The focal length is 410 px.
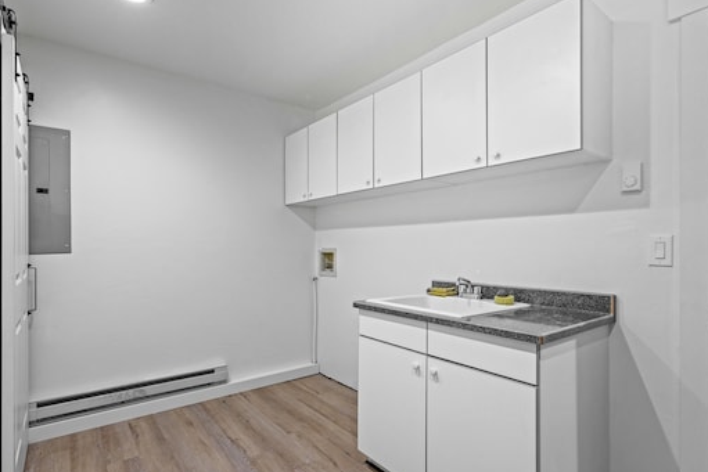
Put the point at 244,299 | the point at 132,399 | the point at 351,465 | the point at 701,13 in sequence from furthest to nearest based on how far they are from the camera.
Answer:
the point at 244,299 → the point at 132,399 → the point at 351,465 → the point at 701,13

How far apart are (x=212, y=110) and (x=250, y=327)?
1.76 meters

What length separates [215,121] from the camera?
338 cm

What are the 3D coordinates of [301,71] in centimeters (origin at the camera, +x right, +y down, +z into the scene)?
(-37, -119, 309)

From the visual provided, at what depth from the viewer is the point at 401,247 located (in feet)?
9.57

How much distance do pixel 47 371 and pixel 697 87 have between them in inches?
147

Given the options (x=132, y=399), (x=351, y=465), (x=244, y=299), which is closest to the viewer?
(x=351, y=465)

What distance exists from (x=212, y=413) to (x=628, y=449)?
2545 millimetres

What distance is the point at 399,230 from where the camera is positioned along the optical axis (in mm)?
2934

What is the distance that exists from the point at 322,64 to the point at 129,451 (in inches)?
107

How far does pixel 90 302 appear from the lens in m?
2.86

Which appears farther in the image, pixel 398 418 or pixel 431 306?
pixel 431 306

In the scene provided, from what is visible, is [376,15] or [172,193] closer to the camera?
[376,15]

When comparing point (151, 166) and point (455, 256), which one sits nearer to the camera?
point (455, 256)

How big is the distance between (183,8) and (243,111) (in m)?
1.19

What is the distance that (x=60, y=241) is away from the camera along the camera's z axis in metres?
2.77

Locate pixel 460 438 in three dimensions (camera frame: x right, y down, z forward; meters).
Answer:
(0.43, 0.82, 1.61)

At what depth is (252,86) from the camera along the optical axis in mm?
3399

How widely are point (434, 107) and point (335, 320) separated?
6.75ft

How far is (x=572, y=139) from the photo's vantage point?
1568mm

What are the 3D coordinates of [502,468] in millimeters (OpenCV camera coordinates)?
(544, 852, 1437)

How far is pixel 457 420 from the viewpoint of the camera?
1617mm

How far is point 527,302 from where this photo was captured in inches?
80.0
